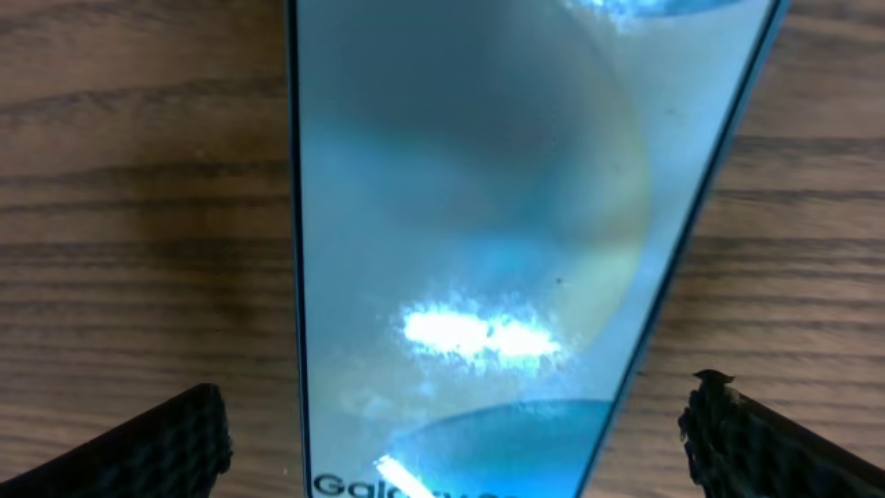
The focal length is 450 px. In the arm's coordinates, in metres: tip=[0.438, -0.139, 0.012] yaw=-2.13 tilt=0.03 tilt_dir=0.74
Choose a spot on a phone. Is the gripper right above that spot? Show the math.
Phone: pixel (515, 125)
Where the gripper would land: (441, 368)
Gap right in the image ≈ 0.012 m
Gap up in the image ≈ 0.057 m
Image right, in the arm's axes = (cos(yaw), sin(yaw)) = (cos(-2.13), sin(-2.13)) = (-0.531, -0.848)
Image up, in the arm's axes = (-sin(yaw), cos(yaw)) = (0.848, -0.531)
Move = gap right × image right + gap up × image up = 0.012 × (-0.531, -0.848) + 0.057 × (0.848, -0.531) = (0.042, -0.040) m
Goal = tip + move = (0.438, -0.139) + (0.042, -0.040) = (0.480, -0.179) m
Length of the move = √(0.042² + (-0.040)²) = 0.058 m
Lined up (within 0.02 m)? 0.058 ≥ 0.02, so no
